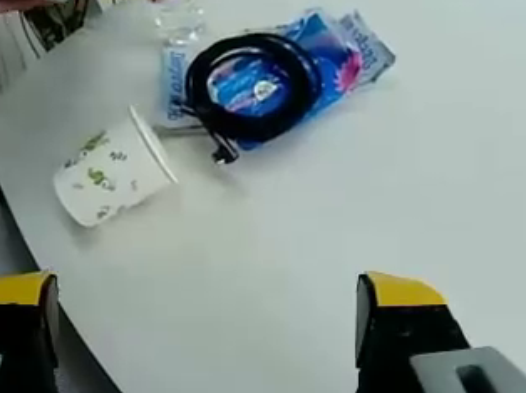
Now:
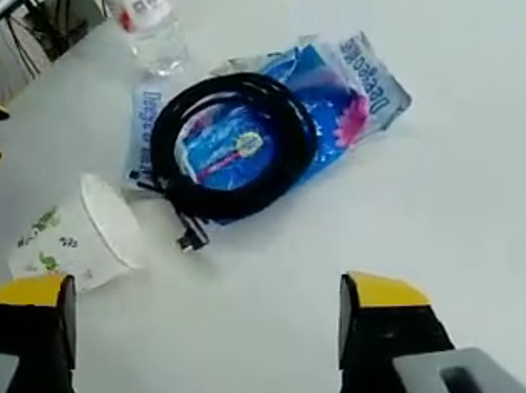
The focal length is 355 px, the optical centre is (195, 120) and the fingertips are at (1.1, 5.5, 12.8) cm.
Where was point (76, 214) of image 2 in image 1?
[126, 131]
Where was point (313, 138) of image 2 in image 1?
[318, 85]
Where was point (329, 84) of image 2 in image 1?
[330, 45]
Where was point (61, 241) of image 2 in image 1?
[111, 156]
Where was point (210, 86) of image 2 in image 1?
[233, 42]
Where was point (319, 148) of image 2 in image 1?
[322, 92]
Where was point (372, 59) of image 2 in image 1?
[364, 30]
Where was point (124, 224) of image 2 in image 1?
[161, 151]
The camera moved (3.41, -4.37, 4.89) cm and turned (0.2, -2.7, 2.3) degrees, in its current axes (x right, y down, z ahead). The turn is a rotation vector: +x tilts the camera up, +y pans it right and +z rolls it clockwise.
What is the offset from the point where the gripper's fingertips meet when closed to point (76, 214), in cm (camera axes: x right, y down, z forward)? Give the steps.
Match in image 1: (126, 131)
Lens distortion: too large to triangulate
Depth: about 19.2 cm
Right of the camera: about -6.9 cm
Down from the camera: about 5.5 cm
Offset = (right, down, depth) - fingertips = (-6.9, 5.5, 19.2) - (1.1, 5.5, 12.8) = (-8.0, 0.0, 6.4) cm
Between the fingers? no
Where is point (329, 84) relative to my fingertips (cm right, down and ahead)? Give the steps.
Match in image 1: (330, 45)
Lens distortion: too large to triangulate
Depth: about 22.4 cm
Right of the camera: about 8.9 cm
Down from the camera: about -2.4 cm
Offset = (right, down, depth) - fingertips = (8.9, -2.4, 22.4) - (1.1, 5.5, 12.8) = (7.8, -7.9, 9.6) cm
Between the fingers? no
